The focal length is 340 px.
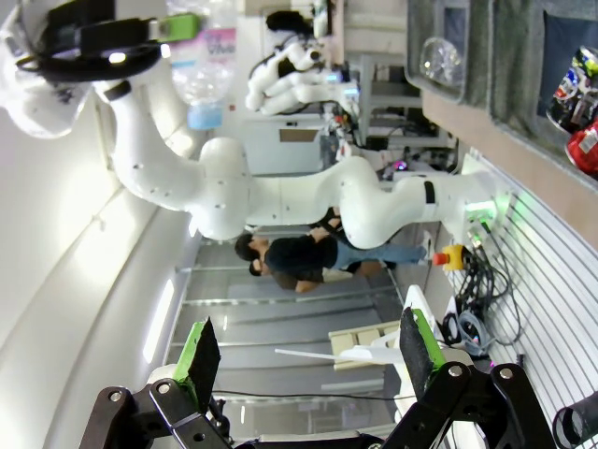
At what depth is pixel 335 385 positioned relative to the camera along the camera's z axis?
3.437 m

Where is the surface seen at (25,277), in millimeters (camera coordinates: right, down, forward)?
(-1429, 239, 1380)

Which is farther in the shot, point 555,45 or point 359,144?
point 359,144

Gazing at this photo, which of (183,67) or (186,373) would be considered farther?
(183,67)

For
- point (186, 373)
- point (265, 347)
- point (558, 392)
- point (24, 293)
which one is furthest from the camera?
point (265, 347)

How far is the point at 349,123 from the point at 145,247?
2060 mm

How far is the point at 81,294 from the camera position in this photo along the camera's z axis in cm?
187.8

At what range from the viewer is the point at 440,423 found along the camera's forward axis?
0.073 m

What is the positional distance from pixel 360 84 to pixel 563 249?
67.30 inches

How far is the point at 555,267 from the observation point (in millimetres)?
539

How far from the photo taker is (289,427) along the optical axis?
119.38 inches

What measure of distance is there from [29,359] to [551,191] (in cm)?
214.1

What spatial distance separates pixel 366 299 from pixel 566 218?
4333mm

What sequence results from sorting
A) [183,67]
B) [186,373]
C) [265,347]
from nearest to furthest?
[186,373]
[183,67]
[265,347]

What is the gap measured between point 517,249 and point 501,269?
8.3cm

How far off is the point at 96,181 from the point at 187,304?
92.76 inches

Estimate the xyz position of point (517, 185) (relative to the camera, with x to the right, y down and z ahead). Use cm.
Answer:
(50.3, -10.5, 66.1)

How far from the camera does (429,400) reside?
0.267 ft

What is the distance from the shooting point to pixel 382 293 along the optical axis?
453.9 cm

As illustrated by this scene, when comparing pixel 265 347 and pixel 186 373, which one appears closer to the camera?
pixel 186 373

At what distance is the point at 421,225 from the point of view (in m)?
2.968

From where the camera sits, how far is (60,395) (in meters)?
1.494

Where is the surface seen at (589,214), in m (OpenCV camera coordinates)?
(0.376, -0.022, 0.321)
